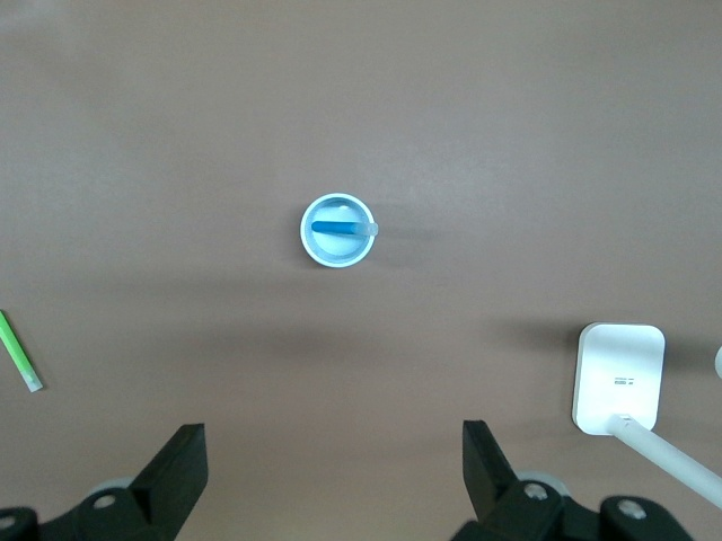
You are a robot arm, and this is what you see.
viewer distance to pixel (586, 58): 59.6 cm
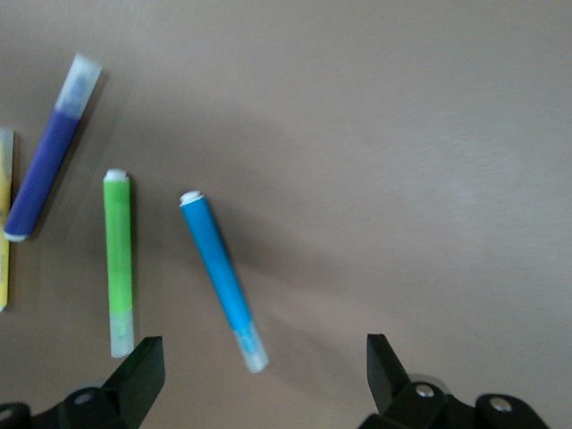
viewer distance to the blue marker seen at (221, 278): 22.7 cm
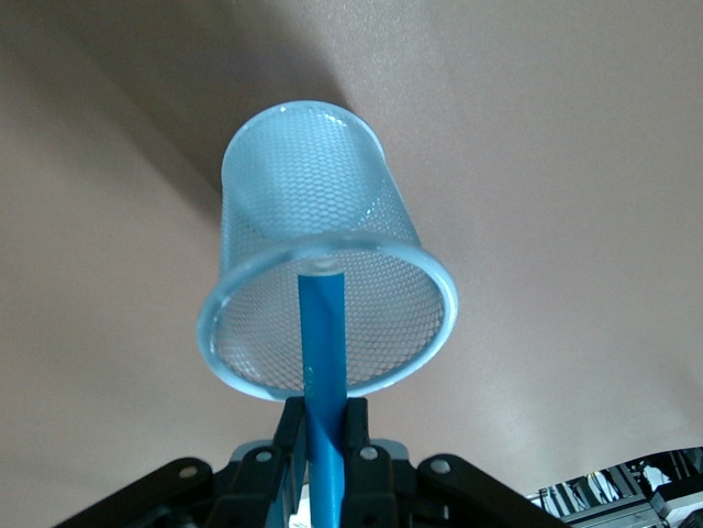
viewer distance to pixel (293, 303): 18.5 cm
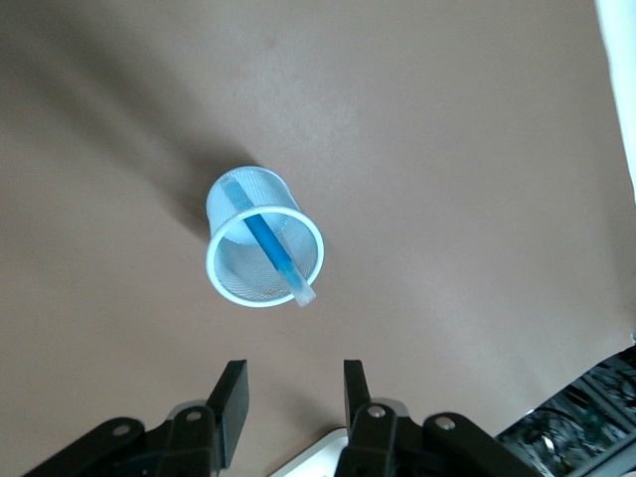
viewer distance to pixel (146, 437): 11.1 cm
